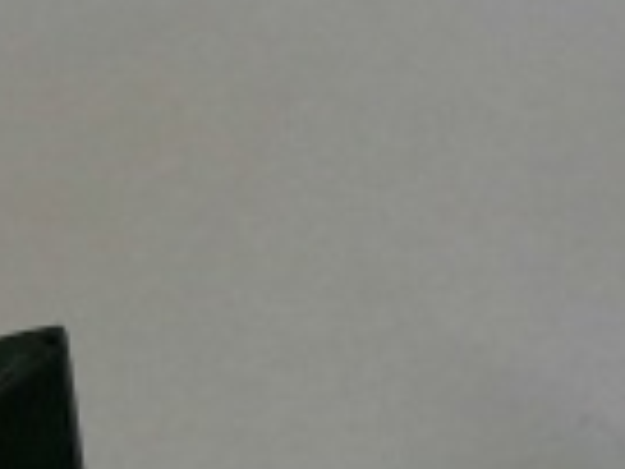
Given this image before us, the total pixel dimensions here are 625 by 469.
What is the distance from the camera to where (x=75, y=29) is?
0.30 m

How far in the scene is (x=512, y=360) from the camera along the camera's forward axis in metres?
0.17

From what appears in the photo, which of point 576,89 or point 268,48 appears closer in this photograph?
point 576,89

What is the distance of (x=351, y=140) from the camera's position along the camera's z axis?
0.721 feet

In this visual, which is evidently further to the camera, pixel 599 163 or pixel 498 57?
pixel 498 57

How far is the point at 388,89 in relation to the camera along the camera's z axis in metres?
0.23

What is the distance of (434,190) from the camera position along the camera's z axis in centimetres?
20.0

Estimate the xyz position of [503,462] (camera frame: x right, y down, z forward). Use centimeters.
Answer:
(3.0, 3.6, 15.2)

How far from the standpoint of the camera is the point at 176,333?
20.0 centimetres

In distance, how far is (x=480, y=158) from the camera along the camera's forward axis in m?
0.20

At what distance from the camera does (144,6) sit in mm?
292

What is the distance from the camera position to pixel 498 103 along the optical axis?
0.690 feet

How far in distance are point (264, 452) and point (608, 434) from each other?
0.193 feet

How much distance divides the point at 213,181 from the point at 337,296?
5.1 centimetres

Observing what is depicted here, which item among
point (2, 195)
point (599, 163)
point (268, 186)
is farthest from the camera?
point (2, 195)

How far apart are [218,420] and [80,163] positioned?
9.5 centimetres

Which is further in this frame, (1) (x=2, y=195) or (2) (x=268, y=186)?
(1) (x=2, y=195)

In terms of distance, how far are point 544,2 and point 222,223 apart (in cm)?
8.9

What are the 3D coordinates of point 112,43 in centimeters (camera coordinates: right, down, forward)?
(-5.2, -5.1, 28.5)

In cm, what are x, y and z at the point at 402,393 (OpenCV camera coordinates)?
(1.6, 2.7, 16.9)

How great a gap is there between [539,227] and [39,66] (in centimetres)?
16.4

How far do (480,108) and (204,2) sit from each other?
103 mm

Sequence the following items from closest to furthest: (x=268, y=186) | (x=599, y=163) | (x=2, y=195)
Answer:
(x=599, y=163) < (x=268, y=186) < (x=2, y=195)
